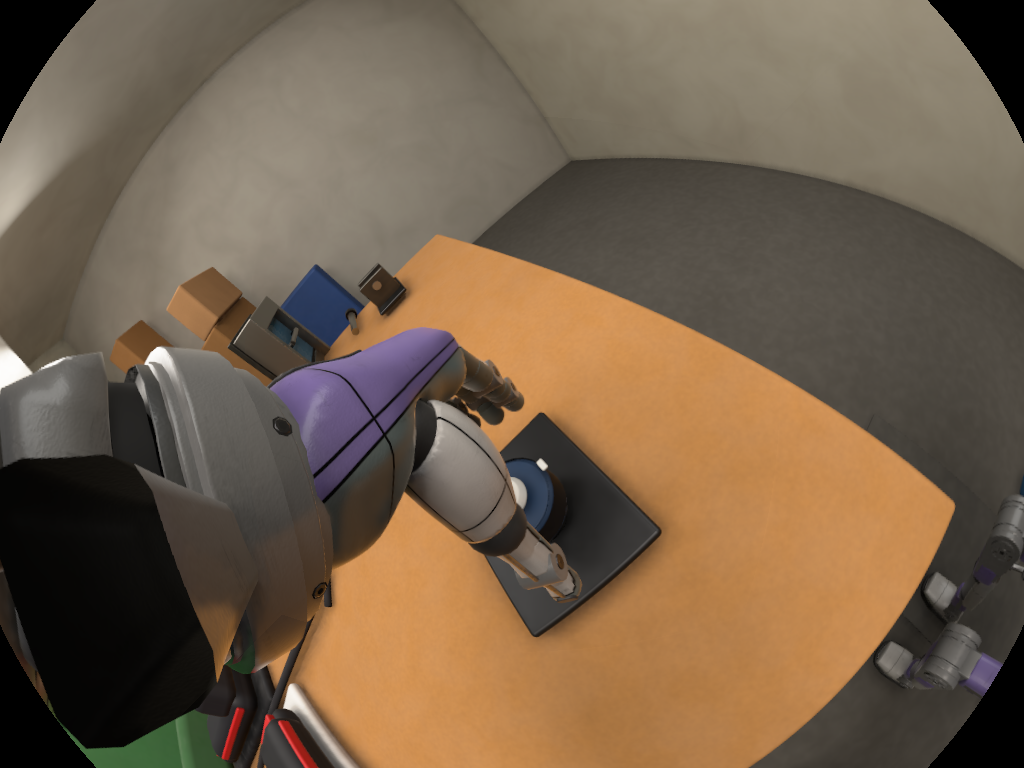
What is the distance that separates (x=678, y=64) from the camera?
3.730ft

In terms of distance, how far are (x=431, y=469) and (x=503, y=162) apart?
10.175 ft

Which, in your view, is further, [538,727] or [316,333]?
[316,333]

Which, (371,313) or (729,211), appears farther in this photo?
(729,211)

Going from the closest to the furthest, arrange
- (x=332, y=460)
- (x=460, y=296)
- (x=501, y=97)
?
(x=332, y=460) < (x=460, y=296) < (x=501, y=97)

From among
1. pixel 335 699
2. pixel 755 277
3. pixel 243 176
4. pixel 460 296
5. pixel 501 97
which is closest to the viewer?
pixel 335 699

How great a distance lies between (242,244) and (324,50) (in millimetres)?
1628

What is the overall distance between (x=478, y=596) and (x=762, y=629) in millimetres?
240

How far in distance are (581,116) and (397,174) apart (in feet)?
5.06

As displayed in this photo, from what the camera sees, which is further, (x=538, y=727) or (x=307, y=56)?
(x=307, y=56)

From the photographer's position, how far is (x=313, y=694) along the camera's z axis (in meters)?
0.28

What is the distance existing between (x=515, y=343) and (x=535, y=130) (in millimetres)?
3005

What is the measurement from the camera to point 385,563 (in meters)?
0.36

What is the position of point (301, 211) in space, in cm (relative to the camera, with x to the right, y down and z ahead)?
(-156.8, -128.5, 197.7)

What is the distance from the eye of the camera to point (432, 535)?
1.129 feet

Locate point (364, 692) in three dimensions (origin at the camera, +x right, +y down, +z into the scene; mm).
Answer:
(-174, 363, 257)

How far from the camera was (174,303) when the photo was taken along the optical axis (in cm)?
117.3

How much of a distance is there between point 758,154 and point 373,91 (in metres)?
2.65

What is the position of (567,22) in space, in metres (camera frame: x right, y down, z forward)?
(0.360, -2.346, 1.292)

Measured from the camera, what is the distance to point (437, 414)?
0.09 m

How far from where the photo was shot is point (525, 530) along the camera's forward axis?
0.11 m

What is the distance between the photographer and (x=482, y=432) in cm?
10.0

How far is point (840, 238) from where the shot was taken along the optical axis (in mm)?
860
